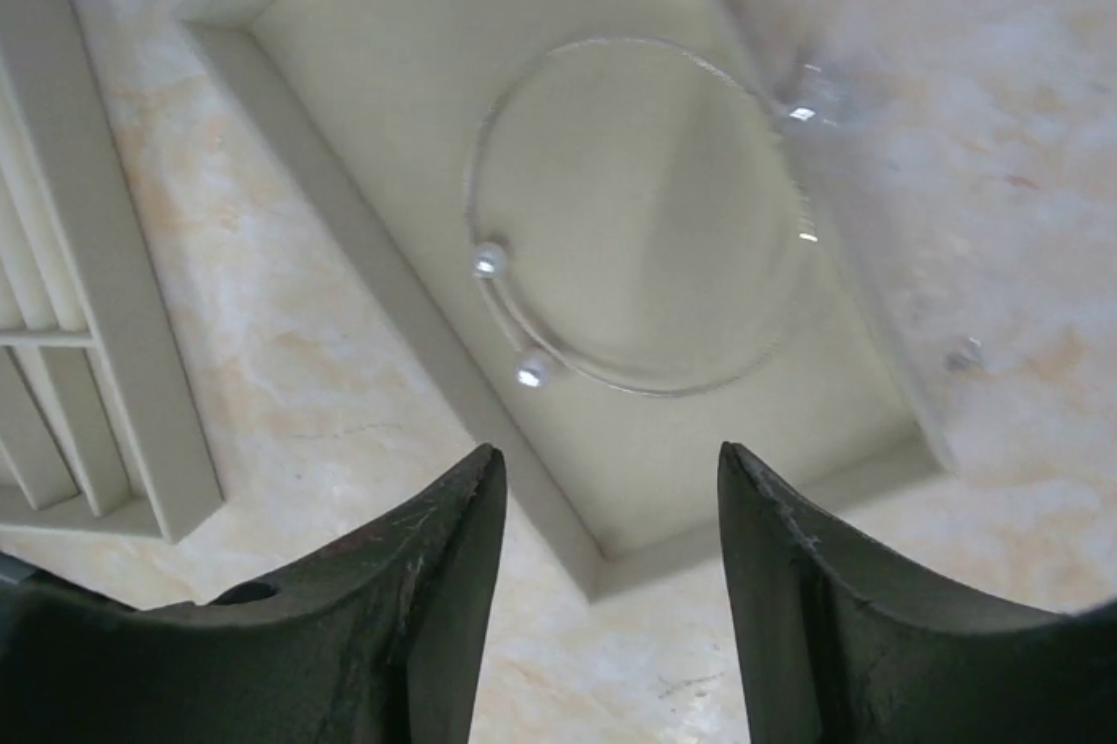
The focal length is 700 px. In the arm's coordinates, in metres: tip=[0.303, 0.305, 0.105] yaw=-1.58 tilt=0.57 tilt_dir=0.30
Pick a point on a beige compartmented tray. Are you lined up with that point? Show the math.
Beige compartmented tray: pixel (76, 450)
Where the gripper would land: (667, 340)
Gap right in the picture: about -0.235 m
Gap up in the picture: about -0.058 m
Picture right, in the arm's axes = (cos(yaw), sin(yaw)) = (cos(-1.58), sin(-1.58)) = (-0.009, -1.000)
Picture up, in the arm's axes = (-sin(yaw), cos(yaw)) = (1.000, -0.009)
Move = gap right * picture right + gap up * picture up = -0.235 * (-0.009, -1.000) + (-0.058) * (1.000, -0.009) = (-0.056, 0.236) m
Target = tip + move = (0.303, 0.305) + (-0.056, 0.236) = (0.247, 0.541) m
Distance to move = sqrt((-0.056)^2 + 0.236^2) = 0.243 m
Lined up (within 0.02 m)? 0.243 >= 0.02, so no
